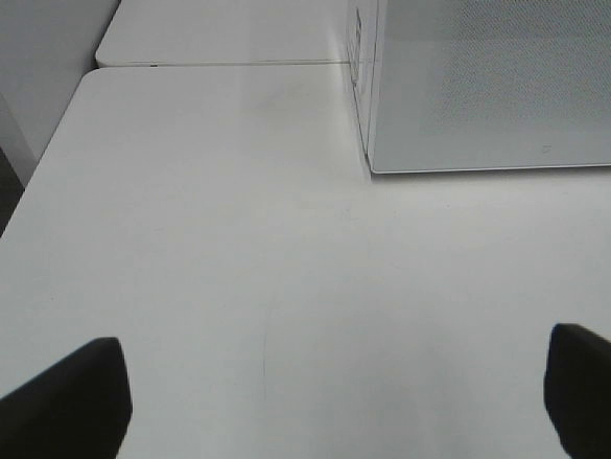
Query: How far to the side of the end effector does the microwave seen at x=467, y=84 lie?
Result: right by 0.127 meters
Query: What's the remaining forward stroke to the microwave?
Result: 0.380 meters
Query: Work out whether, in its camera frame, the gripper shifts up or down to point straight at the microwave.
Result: up
